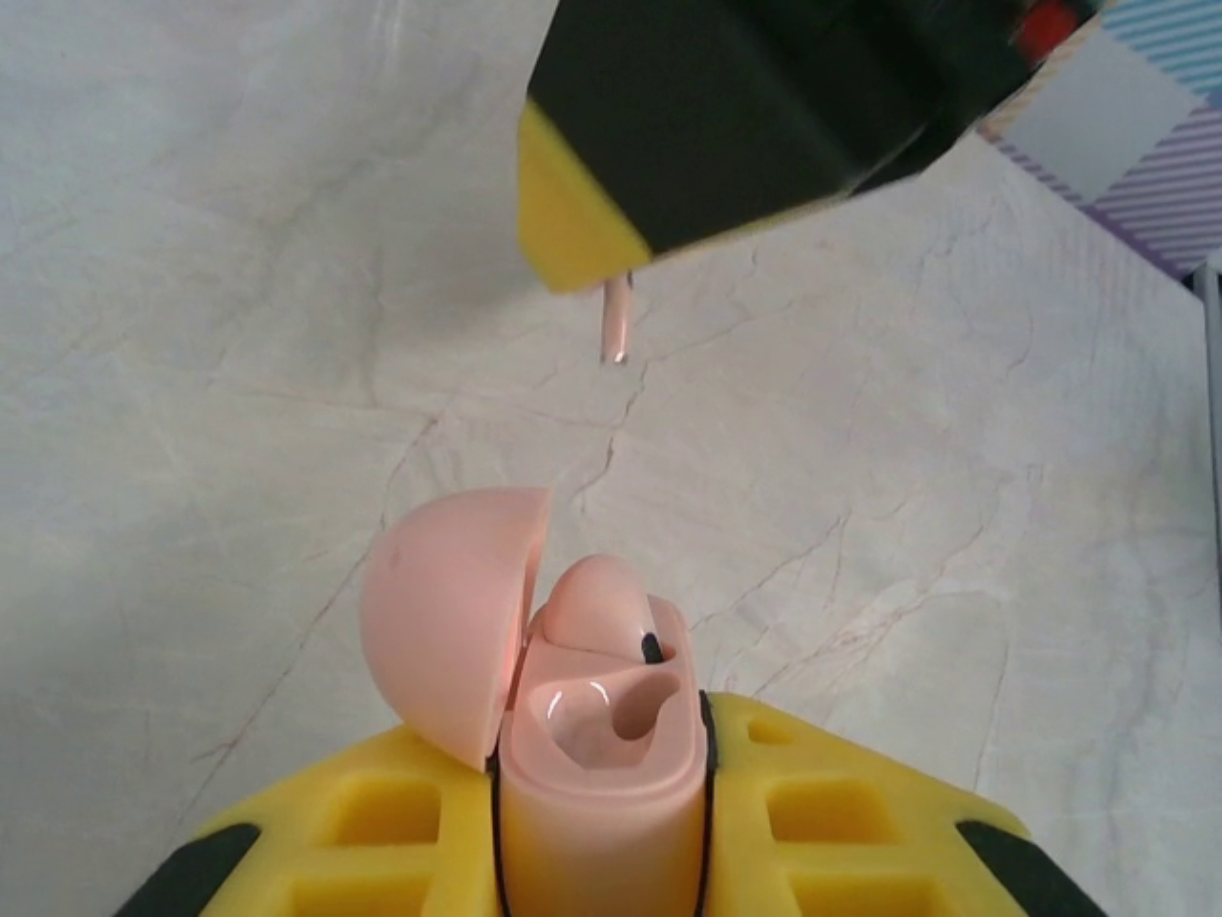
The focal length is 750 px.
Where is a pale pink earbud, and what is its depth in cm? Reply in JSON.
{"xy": [596, 612], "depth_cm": 8.5}
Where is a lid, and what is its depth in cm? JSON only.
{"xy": [451, 572], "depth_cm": 7.1}
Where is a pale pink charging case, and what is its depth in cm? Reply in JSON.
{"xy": [592, 730], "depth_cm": 7.6}
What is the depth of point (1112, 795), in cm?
23.2
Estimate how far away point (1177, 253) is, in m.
0.56
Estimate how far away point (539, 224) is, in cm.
14.7
